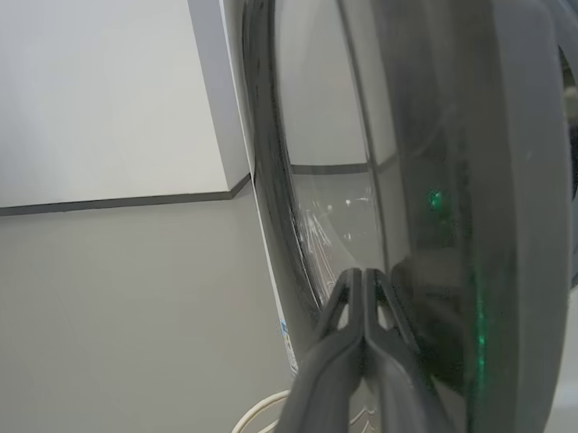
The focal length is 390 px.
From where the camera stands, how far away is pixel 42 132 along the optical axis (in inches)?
66.70

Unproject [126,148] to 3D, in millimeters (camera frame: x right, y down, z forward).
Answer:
(-649, -276, 1661)

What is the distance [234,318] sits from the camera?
87.4 centimetres

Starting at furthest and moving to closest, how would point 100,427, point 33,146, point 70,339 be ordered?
point 33,146 > point 70,339 > point 100,427

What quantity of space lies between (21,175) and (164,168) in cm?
63.8

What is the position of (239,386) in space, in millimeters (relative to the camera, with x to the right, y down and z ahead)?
(-85, 304, 697)

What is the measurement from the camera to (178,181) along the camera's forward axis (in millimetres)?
1682

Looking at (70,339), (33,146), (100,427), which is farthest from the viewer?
(33,146)

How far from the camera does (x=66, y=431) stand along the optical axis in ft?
2.204

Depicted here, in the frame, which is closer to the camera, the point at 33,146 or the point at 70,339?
the point at 70,339

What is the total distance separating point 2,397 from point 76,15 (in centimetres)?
130.3

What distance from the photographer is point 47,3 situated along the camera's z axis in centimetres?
148.1

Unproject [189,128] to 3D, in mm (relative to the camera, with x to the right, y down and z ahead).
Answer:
(-387, -348, 1583)

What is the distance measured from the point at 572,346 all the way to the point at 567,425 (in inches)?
2.42

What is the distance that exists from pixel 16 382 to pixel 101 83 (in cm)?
114.8

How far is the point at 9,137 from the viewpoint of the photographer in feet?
5.676

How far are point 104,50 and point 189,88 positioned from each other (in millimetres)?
328

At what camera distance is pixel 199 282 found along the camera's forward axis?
3.424ft

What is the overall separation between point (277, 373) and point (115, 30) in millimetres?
1372

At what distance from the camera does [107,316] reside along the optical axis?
0.969 meters

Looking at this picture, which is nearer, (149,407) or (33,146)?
(149,407)

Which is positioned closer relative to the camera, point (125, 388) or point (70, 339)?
point (125, 388)

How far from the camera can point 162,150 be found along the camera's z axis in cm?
164.0
